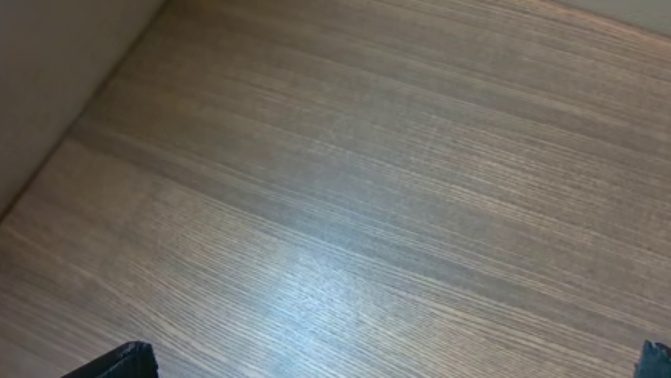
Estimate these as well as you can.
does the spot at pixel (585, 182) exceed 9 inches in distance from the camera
yes
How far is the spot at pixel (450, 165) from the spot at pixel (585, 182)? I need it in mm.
100 millimetres
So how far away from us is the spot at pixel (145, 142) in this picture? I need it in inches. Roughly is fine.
17 inches
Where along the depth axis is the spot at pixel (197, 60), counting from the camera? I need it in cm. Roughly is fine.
46 centimetres
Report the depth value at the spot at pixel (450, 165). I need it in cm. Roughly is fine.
37 centimetres
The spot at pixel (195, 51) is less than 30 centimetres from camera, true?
no
